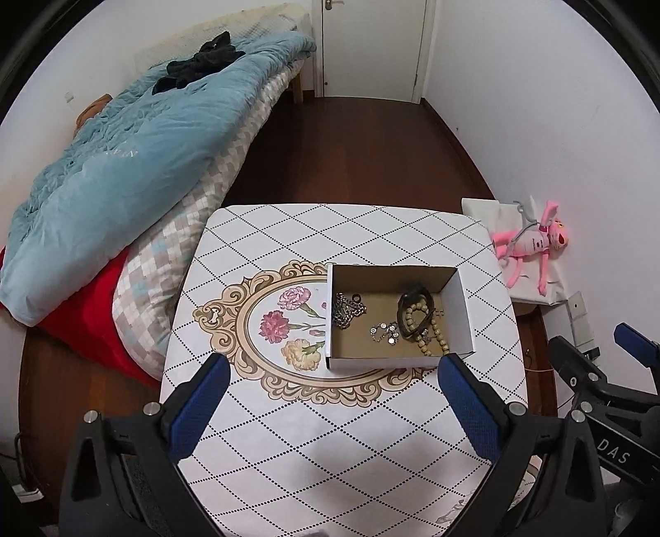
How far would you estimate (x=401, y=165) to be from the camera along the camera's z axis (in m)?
1.250

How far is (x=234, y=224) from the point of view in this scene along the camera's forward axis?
442 millimetres

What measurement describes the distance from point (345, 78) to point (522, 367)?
2240 mm

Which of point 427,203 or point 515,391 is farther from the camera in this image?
point 427,203

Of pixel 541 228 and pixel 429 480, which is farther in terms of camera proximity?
pixel 541 228

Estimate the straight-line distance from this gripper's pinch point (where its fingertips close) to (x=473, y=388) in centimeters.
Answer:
7.5

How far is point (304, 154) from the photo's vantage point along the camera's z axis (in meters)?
1.277

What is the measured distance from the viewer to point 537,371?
68.4 centimetres

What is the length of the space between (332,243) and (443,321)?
0.711 ft

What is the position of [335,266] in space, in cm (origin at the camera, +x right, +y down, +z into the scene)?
(0.3, -1.8, 31.6)

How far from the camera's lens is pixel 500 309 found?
0.356 meters

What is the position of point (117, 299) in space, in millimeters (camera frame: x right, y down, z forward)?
(-366, 32, 316)

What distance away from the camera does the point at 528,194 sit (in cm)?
75.5

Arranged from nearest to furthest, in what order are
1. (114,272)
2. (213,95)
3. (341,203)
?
(114,272) → (213,95) → (341,203)

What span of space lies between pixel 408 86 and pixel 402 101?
16.9 centimetres

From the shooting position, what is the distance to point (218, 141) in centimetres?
48.1

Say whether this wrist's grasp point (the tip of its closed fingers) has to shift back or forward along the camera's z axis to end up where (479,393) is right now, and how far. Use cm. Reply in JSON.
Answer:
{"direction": "back", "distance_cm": 5.6}

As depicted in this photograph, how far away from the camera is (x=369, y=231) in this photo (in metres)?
0.432

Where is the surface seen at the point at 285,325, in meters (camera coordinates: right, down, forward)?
(-0.066, 0.062, 0.348)

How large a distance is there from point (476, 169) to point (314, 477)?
1.508 meters

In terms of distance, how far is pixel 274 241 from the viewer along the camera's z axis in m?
0.421

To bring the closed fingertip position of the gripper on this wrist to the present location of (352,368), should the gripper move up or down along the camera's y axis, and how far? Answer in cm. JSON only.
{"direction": "down", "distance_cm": 7.6}

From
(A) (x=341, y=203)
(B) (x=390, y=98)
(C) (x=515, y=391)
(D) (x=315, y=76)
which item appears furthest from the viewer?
(B) (x=390, y=98)

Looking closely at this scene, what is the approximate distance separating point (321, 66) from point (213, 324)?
212.7 centimetres

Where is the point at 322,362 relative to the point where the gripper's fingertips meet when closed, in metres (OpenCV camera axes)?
(-0.013, 0.072, 0.193)

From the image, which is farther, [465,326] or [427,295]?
[427,295]

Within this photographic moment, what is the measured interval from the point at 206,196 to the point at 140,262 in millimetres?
214
